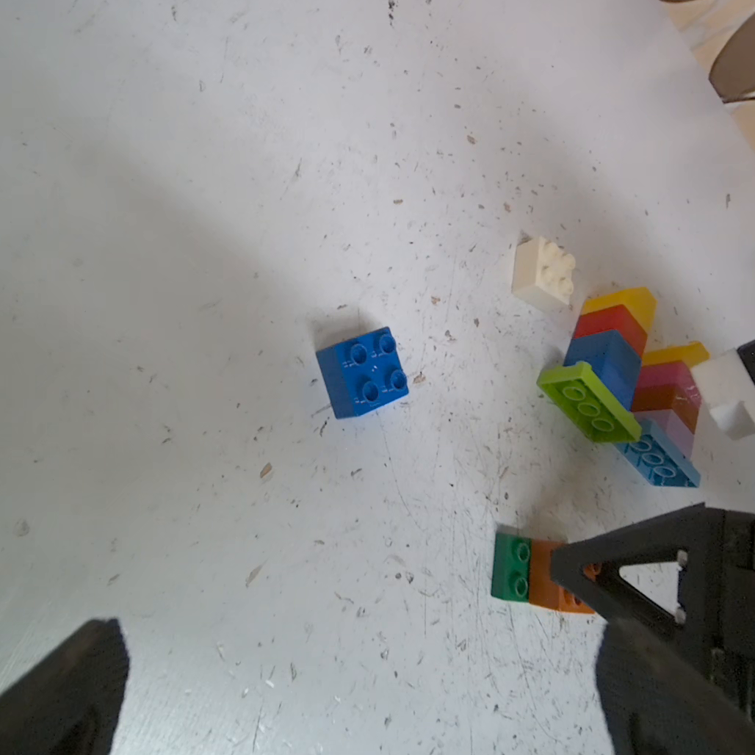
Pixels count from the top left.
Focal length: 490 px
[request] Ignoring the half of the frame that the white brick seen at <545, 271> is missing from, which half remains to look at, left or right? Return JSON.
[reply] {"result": "right"}
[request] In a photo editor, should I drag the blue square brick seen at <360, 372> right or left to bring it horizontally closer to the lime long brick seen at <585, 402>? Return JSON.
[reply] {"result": "right"}
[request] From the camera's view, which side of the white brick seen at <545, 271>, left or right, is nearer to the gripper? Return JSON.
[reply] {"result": "left"}
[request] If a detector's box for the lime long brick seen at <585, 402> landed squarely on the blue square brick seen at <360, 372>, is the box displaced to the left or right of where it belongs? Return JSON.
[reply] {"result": "left"}
